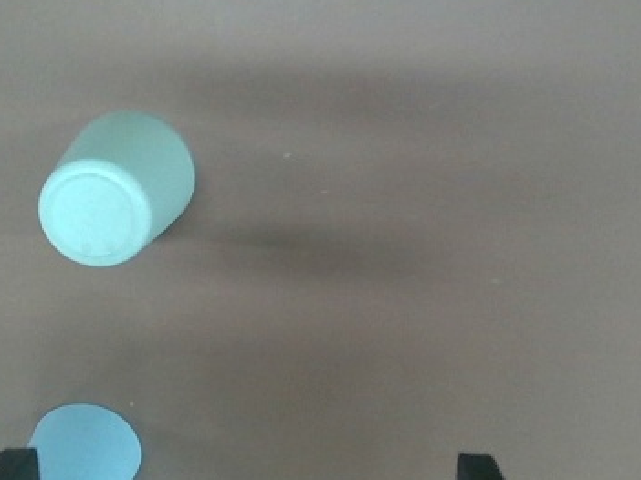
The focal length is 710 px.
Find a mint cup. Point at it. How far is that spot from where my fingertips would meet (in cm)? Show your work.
Where the fingertips would meet: pixel (255, 469), depth ≈ 16.4 cm
Mint cup: pixel (121, 183), depth ≈ 34.5 cm
Ahead = object depth − fingertip depth = 34.5 − 16.4 = 18.1 cm
Right of the fingertips ≈ -7.8 cm
Down from the fingertips ≈ -7.4 cm
Total distance = √(ahead² + right² + down²) = √(18.1² + (-7.8)² + (-7.4)²) = 21.1 cm
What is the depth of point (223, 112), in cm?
41.7
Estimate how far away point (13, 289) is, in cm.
45.4
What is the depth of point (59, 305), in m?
0.457
